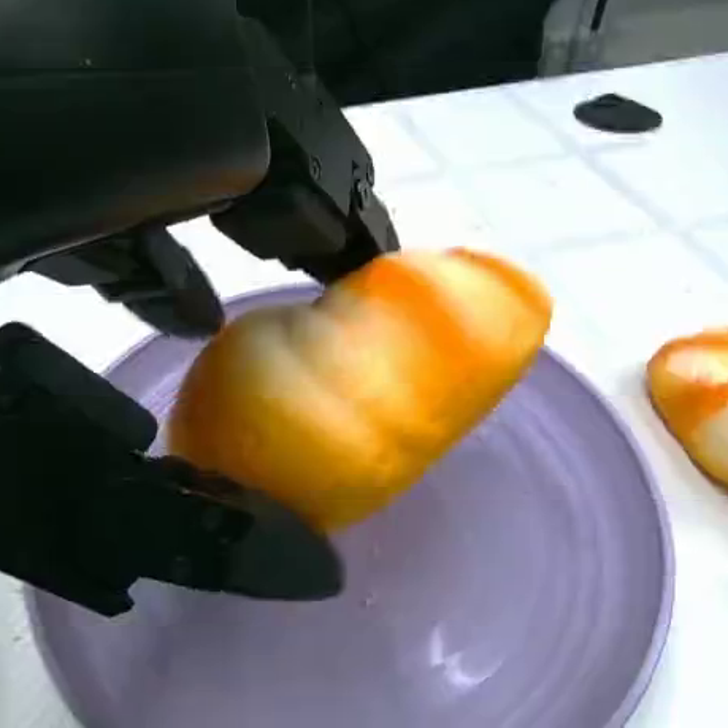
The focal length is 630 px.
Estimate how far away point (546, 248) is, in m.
0.330
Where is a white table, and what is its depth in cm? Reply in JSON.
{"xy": [509, 189], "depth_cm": 37.5}
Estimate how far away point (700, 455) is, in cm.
21.5
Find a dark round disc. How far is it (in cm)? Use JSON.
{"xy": [619, 113], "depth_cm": 43.7}
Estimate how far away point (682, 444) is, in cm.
22.5
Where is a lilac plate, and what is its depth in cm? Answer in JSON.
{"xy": [557, 603], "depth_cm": 18.1}
